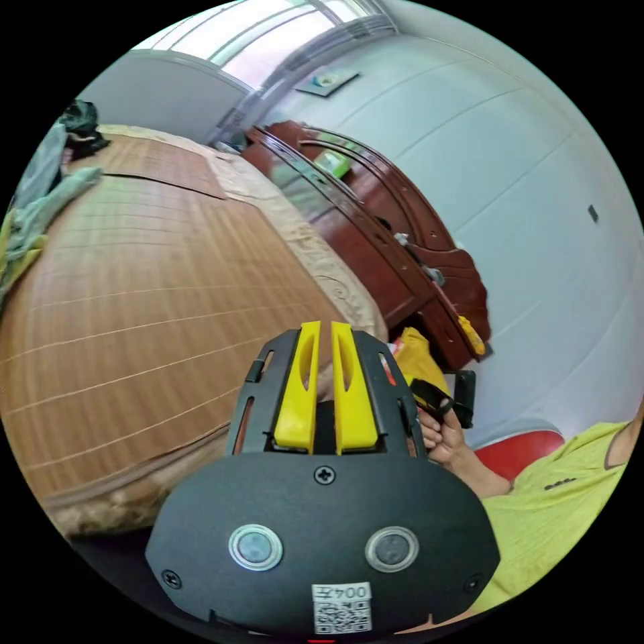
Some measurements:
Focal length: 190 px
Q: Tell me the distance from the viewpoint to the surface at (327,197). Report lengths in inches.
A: roughly 36.0 in
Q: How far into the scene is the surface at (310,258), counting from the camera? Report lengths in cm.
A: roughly 79.5 cm
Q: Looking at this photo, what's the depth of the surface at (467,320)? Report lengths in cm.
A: roughly 81.8 cm
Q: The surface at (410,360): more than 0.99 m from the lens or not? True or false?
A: false
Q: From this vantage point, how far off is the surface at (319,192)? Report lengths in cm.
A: roughly 92.5 cm
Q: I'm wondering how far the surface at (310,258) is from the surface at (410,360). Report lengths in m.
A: roughly 0.602 m
